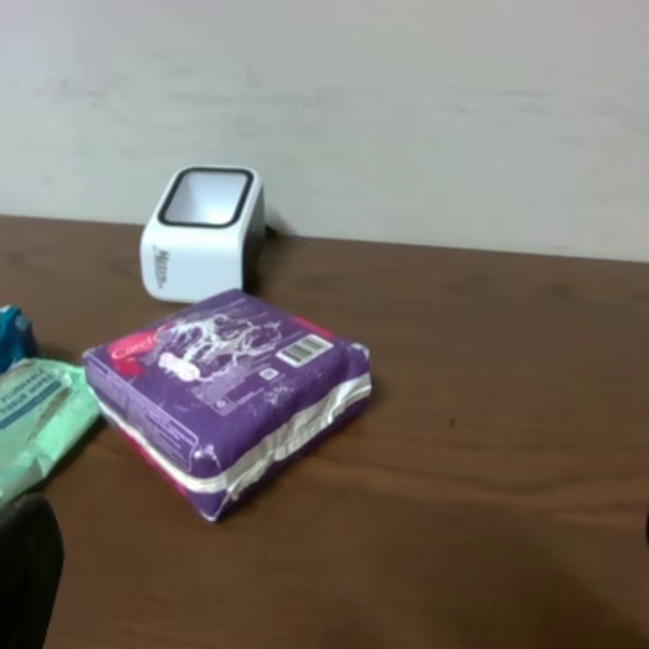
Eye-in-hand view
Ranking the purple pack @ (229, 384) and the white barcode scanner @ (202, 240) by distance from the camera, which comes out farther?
the white barcode scanner
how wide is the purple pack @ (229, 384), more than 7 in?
no
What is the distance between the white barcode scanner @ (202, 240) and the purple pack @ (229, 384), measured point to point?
19.4 cm
